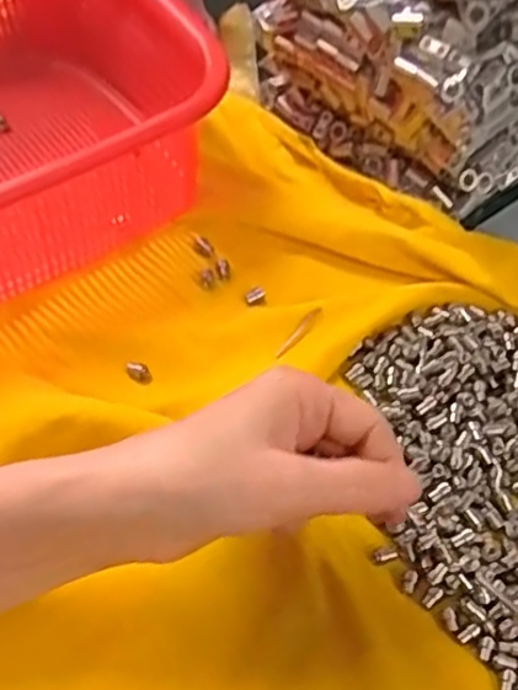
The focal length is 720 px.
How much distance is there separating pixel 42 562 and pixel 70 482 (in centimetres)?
3.4

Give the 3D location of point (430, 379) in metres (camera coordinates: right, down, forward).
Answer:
(0.083, 0.019, 0.354)

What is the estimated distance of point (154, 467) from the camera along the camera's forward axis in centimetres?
23.3

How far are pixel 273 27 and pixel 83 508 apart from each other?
0.30 metres

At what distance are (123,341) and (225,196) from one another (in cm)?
11.6

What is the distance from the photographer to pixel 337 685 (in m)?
0.26

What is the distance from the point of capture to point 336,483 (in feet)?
0.78

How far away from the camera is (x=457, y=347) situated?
1.186 ft

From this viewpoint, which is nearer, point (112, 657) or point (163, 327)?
point (112, 657)

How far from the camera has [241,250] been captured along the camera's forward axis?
0.41 metres

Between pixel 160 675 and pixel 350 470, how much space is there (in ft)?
0.37

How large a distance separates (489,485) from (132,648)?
0.17 meters

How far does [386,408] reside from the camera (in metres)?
0.35

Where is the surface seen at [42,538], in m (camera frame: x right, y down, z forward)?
(-0.073, 0.066, 0.235)

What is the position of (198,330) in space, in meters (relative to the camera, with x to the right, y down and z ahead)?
(-0.030, -0.004, 0.374)

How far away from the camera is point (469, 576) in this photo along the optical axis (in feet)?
0.95

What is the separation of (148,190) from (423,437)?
18.6 centimetres

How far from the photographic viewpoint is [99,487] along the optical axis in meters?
0.23

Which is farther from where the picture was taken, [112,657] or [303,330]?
[303,330]

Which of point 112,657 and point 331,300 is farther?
point 331,300

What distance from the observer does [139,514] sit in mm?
235
